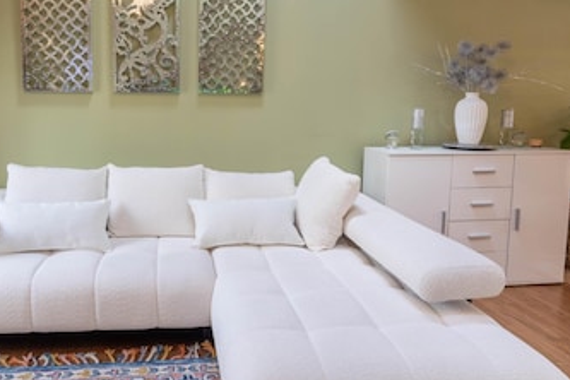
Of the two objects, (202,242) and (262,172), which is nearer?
(202,242)

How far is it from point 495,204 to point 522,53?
3.81 feet

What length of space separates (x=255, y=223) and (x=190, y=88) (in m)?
1.08

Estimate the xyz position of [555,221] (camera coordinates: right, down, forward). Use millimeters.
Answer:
(1743, 193, 3504)

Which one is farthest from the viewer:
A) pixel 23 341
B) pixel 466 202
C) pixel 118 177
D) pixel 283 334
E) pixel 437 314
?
pixel 466 202

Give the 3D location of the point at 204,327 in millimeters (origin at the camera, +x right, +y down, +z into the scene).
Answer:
(-411, 674, 2374)

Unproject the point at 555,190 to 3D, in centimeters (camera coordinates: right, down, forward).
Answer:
(173, -1, 346)

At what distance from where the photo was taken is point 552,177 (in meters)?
3.43

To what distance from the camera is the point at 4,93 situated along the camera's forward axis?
2799 millimetres

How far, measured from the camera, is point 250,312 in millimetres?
1781

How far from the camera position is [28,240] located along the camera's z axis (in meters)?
2.27

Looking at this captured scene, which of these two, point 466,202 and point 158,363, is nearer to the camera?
point 158,363

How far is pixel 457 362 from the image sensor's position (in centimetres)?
159

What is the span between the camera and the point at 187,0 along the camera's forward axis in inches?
117

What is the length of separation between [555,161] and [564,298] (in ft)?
2.83

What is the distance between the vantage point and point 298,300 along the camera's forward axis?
1935 millimetres

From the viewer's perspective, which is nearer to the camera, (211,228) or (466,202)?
(211,228)

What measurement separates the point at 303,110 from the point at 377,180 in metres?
0.67

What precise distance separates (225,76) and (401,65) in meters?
1.25

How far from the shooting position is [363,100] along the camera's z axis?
11.2ft

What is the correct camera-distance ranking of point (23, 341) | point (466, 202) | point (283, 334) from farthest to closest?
point (466, 202)
point (23, 341)
point (283, 334)

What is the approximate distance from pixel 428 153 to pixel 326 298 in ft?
5.15

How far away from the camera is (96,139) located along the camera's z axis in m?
3.00
